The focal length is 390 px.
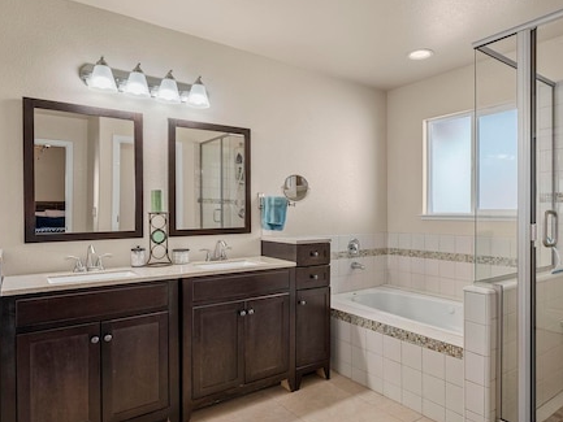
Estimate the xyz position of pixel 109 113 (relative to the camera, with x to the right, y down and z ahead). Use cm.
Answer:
(-109, -62, 263)

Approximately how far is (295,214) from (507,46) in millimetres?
2012

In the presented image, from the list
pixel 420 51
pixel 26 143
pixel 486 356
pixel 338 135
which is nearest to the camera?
pixel 486 356

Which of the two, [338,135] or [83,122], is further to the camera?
[338,135]

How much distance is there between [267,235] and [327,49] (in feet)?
5.12

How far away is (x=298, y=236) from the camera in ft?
11.2

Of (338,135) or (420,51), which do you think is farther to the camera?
(338,135)

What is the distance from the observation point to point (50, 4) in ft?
8.14

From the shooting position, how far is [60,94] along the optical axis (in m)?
2.50

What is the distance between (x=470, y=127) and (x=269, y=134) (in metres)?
1.80

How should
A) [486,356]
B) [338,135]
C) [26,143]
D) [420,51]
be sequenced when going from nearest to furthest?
[486,356]
[26,143]
[420,51]
[338,135]

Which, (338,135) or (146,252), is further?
(338,135)

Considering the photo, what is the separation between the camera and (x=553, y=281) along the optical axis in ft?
6.65

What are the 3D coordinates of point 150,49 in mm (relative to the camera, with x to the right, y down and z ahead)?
(-880, -1095, 2782)

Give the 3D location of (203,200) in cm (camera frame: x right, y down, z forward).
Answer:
(-56, -7, 296)

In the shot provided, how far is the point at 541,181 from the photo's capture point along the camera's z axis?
1983 mm

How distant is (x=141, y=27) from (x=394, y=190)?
2.65 meters

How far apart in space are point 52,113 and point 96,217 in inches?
26.0

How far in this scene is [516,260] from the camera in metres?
2.00

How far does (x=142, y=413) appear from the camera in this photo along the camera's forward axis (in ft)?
7.23

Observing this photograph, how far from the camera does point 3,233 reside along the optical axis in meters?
2.34

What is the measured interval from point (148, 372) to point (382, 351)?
4.88ft

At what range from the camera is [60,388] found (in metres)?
2.01
